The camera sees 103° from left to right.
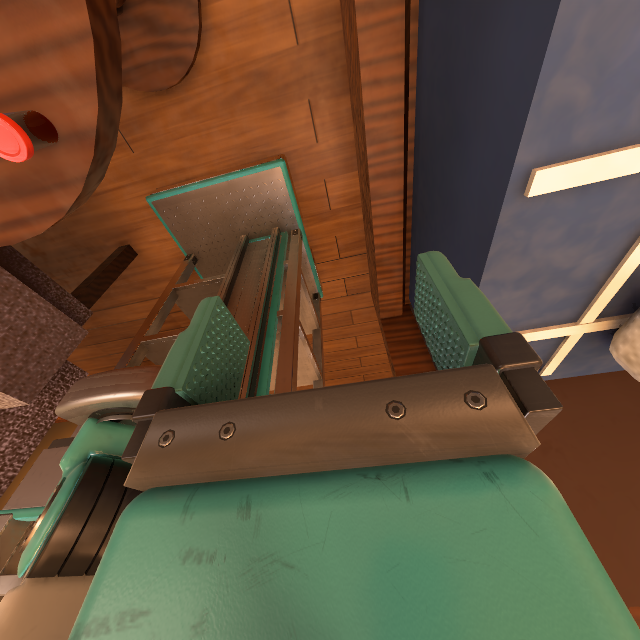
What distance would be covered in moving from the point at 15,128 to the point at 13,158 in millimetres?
31

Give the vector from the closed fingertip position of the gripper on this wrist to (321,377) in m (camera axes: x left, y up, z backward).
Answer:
(-0.005, -0.222, -0.807)

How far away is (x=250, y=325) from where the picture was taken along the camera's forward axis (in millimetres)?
700

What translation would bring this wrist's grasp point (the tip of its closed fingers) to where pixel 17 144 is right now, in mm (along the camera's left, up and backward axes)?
(294, 162, -113)

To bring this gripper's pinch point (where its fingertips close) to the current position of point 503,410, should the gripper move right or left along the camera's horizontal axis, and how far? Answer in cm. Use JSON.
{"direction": "right", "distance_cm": 3.9}

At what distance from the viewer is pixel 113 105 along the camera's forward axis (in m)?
0.289

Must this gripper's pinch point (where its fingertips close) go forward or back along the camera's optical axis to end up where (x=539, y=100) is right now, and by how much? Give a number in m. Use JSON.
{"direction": "forward", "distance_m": 0.127}

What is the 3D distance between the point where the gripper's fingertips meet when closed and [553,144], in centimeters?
36.2

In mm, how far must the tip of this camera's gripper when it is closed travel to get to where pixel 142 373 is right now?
306

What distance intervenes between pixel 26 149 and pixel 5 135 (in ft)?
0.053

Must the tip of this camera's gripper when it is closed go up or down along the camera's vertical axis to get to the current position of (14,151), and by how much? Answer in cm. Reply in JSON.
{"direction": "up", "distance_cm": 15.8}

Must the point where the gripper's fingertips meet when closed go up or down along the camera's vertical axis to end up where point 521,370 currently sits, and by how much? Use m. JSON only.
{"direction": "down", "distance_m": 0.021}

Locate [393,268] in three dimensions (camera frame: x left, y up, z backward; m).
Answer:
(-0.256, 0.179, -0.878)

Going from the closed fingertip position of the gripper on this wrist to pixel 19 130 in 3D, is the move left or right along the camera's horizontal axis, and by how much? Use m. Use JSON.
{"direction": "left", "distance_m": 0.285}

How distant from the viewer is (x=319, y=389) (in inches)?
2.68

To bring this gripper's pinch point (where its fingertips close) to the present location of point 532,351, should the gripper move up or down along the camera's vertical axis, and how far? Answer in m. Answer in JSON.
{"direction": "down", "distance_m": 0.017}

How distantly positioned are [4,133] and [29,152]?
0.018m

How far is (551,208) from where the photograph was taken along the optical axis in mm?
339

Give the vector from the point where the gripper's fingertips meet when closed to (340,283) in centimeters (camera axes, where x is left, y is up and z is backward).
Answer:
(-11.7, 20.1, -131.2)

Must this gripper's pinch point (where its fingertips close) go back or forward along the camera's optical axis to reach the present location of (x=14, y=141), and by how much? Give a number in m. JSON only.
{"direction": "forward", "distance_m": 0.111}
